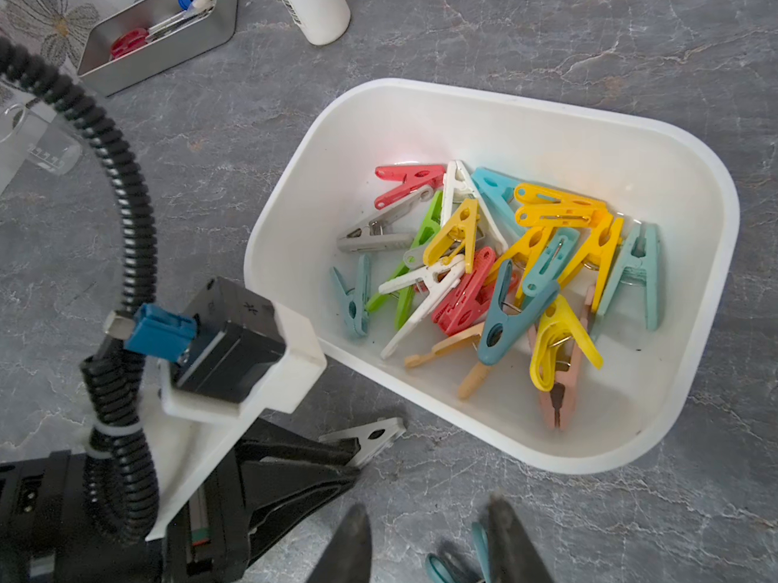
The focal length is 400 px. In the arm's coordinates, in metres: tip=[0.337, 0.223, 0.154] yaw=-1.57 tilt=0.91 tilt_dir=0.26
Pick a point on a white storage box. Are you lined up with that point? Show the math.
White storage box: at (626, 160)
Going straight down, the gripper lands at: (502, 506)
Offset right in the image ≈ 0.084 m
Offset up in the image ≈ 0.160 m
Image right, in the arm's axes = (cos(yaw), sin(yaw)) = (cos(-1.57), sin(-1.57)) = (0.001, -1.000)
Image up, in the arm's axes = (-sin(yaw), cos(yaw)) = (1.000, 0.001)
Move = offset right · image right + offset up · image up = 0.084 · (0.001, -1.000) + 0.160 · (1.000, 0.001) = (0.160, -0.084) m
Goal = tip + move = (0.337, 0.223) + (0.160, -0.084) = (0.497, 0.139) m
Length of the move = √(0.160² + (-0.084)²) = 0.181 m
Lined up (within 0.02 m)? 0.181 ≥ 0.02, so no
